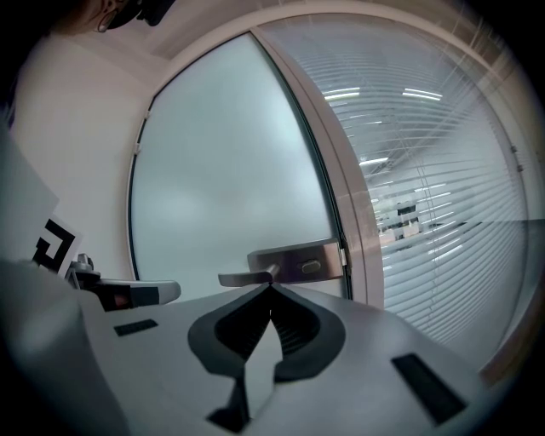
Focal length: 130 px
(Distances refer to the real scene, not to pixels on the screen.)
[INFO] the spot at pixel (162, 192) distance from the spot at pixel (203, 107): 0.34m
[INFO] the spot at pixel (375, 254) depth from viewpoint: 0.17m
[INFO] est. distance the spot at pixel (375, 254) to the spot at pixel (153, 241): 0.63m
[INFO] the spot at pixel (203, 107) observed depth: 0.34m
